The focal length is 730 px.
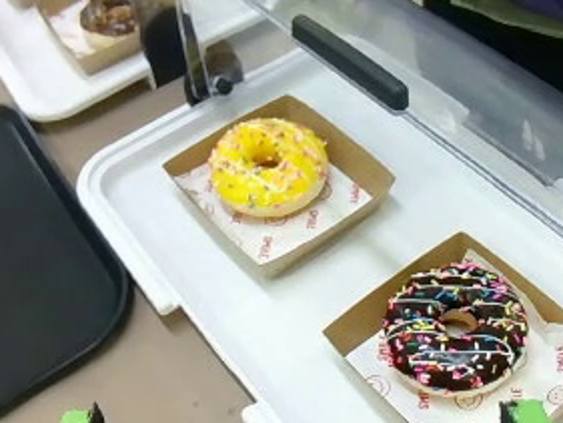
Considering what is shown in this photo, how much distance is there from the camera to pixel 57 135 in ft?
2.301

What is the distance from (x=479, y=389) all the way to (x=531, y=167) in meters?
0.150

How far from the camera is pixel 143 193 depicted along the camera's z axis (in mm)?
632

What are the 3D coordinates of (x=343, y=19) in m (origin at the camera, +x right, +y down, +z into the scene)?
(0.039, -0.125, 0.464)

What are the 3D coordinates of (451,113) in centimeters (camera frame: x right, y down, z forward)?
(9.4, -5.5, 39.5)

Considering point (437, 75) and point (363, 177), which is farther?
point (363, 177)

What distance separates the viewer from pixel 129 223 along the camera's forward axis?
24.04 inches

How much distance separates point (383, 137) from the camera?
618mm

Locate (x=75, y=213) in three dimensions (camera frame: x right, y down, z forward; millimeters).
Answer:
(-180, 2, 619)

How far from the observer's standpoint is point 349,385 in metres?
0.480

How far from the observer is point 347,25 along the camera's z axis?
1.504 ft

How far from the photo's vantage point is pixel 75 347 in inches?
21.08

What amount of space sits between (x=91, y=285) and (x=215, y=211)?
0.385 feet

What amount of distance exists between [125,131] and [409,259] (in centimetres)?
31.7

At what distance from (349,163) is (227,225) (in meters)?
0.111

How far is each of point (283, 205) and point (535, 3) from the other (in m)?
0.279

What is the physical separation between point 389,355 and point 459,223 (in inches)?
5.12

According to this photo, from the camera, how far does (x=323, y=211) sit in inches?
22.63

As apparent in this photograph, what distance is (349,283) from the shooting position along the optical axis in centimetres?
52.6
